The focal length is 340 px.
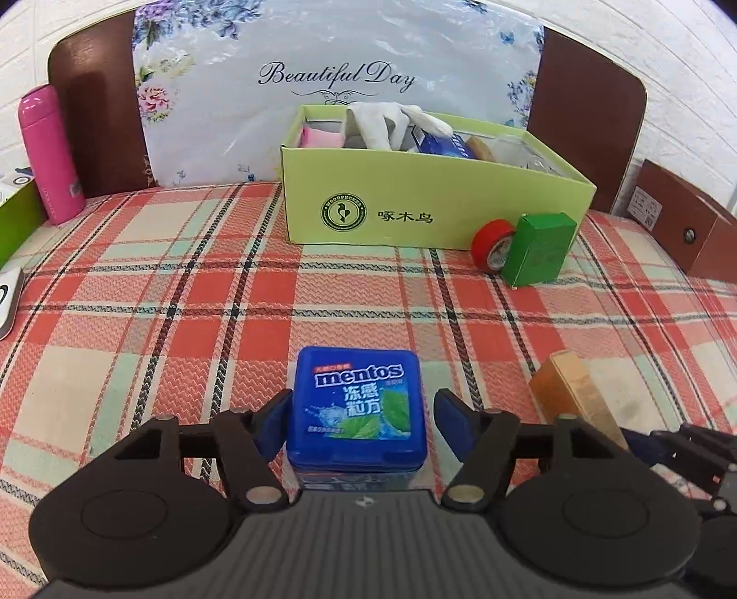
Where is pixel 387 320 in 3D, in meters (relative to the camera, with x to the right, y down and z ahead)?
(0.016, 0.006, 0.234)

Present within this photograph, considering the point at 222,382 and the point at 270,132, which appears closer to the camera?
the point at 222,382

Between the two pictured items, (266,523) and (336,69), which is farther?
(336,69)

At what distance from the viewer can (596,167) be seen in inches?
15.33

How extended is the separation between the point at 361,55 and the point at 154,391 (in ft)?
1.203

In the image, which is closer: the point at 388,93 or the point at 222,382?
the point at 222,382

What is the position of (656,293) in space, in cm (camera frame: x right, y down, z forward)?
(35.0, -2.2, 29.9)

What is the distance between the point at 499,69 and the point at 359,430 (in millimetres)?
409

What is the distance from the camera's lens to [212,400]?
0.181 metres

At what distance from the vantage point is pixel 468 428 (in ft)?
0.357

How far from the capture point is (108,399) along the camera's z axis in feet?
0.545

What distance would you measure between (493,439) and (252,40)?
1.325ft

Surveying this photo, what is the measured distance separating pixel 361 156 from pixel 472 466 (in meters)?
0.217

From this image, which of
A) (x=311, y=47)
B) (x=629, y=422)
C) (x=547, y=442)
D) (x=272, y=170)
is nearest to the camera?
(x=547, y=442)

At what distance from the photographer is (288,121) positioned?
34.4cm

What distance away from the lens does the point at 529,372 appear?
21.2cm

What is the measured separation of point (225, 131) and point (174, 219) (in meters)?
0.126

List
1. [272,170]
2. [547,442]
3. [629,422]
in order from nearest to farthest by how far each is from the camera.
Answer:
[547,442], [629,422], [272,170]

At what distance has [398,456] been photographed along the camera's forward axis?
0.106m

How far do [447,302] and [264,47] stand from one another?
0.325 metres

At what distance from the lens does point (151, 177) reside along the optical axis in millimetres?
363

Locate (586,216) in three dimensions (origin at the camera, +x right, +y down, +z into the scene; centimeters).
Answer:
(30.8, -13.2, 38.8)

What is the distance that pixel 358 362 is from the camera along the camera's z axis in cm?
12.4
